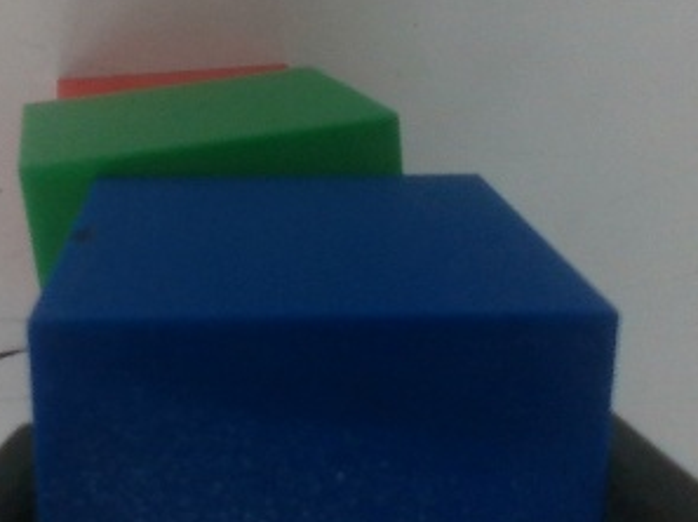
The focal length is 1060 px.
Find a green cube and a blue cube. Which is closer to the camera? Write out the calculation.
Green cube: pixel (200, 165), depth ~ 14.0 cm
Blue cube: pixel (320, 407), depth ~ 9.3 cm
Compare the depths: 9.3 < 14.0
Answer: blue cube
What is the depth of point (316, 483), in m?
0.094
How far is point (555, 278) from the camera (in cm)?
11.7
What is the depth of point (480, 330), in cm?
9.7
